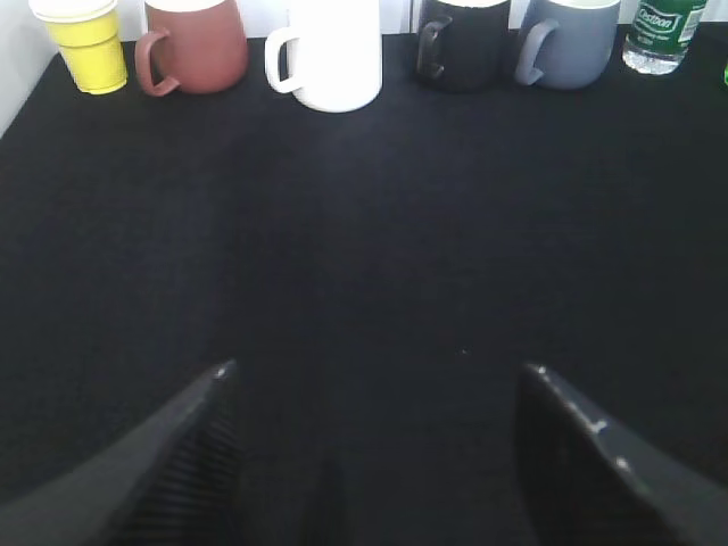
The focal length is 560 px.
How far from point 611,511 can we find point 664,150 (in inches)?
18.24

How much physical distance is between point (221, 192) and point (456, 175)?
0.610 ft

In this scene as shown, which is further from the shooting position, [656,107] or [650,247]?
[656,107]

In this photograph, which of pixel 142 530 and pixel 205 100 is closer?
pixel 142 530

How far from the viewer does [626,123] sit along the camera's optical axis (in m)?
0.50

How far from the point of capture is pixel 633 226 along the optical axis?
40.6 cm

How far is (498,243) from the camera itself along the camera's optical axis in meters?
0.40

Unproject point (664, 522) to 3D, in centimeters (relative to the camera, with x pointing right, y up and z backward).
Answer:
(3.4, -3.0, -6.4)

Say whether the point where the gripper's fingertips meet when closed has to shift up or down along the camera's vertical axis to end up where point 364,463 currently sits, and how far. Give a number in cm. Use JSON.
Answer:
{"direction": "down", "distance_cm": 7.1}

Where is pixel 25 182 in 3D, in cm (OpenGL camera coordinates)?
(-26.6, 5.7, -44.5)

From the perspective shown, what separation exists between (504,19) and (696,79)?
20.3cm

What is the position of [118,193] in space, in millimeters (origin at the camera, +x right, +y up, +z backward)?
(-189, 47, -434)

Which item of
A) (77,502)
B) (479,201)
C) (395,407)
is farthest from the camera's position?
(479,201)

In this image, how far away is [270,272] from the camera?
0.38m

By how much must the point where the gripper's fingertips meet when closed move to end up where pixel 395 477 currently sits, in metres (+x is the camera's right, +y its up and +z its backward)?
(0.013, -0.076, -0.162)

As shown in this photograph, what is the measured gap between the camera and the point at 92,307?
0.36 m

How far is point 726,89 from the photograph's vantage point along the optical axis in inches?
21.07

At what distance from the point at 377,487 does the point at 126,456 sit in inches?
8.58

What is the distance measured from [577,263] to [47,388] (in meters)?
0.34

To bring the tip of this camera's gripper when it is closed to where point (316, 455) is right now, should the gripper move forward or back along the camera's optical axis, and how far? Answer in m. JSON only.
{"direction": "forward", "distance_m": 0.170}

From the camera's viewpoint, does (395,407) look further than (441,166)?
No

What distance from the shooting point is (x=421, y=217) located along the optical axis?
16.28 inches

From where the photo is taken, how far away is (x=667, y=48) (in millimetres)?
533

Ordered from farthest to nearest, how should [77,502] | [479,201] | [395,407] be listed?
[479,201] > [395,407] > [77,502]

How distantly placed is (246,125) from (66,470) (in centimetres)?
31.2

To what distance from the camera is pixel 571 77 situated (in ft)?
1.70

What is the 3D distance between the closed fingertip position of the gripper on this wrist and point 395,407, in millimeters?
194
